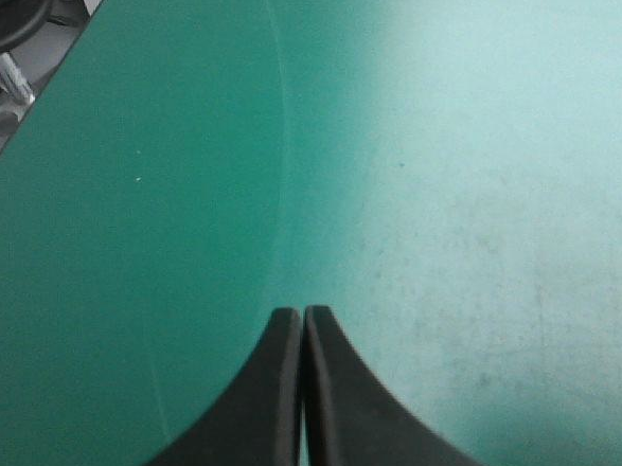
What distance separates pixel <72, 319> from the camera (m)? Approximately 0.298m.
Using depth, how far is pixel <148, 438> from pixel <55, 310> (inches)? About 3.6in apart.
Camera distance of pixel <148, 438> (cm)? It's about 27.3cm away.
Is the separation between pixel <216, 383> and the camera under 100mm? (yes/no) No
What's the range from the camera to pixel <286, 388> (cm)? Approximately 8.4cm.
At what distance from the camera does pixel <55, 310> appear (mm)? It's 299mm away.
